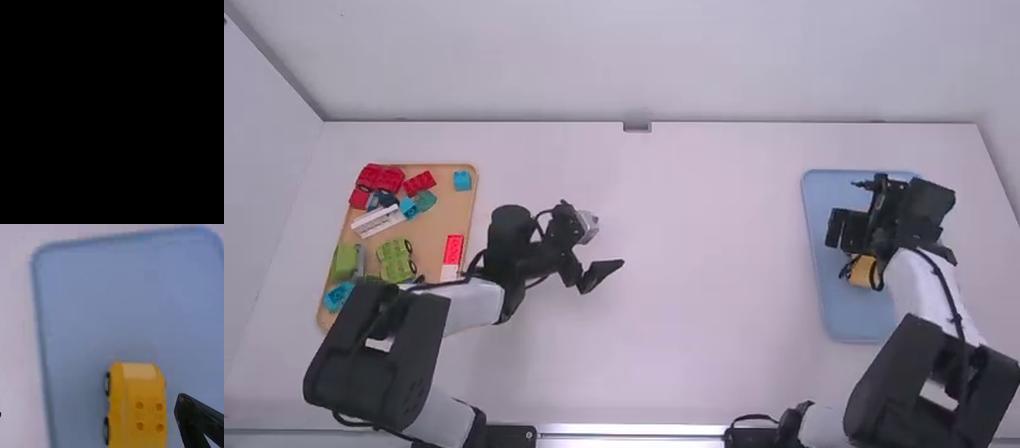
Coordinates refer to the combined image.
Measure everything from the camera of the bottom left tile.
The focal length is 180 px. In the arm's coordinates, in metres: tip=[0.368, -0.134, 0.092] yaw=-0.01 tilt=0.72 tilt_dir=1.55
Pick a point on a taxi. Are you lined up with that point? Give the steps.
Taxi: pixel (138, 406)
Where the gripper would land if lowered vertically: (85, 395)
Error right in the image ≈ 0.047 m
Error up in the image ≈ -0.008 m
Image right, in the arm's axes = (cos(yaw), sin(yaw)) = (cos(-0.01), sin(-0.01)) = (1.000, -0.010)
Image up, in the arm's axes = (-sin(yaw), cos(yaw)) = (0.010, 1.000)
Move = error right × image right + error up × image up = 0.047 × (1.000, -0.010) + (-0.008) × (0.010, 1.000) = (0.047, -0.008) m
New position = tip + move = (0.368, -0.134) + (0.047, -0.008) = (0.415, -0.142) m
Distance to move = √(0.047² + (-0.008)²) = 0.048 m
Lined up (within 0.02 m)? 0.048 ≥ 0.02, so no
